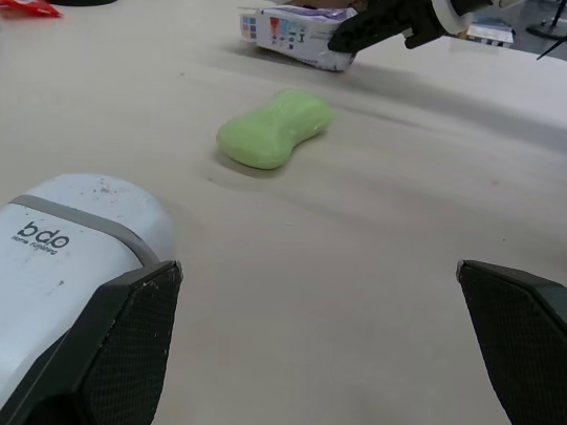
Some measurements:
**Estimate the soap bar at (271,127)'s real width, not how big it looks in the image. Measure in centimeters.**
3.9 centimetres.

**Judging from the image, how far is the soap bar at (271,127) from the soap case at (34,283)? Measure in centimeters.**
17.1 centimetres.

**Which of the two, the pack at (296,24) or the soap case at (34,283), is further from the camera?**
The pack.

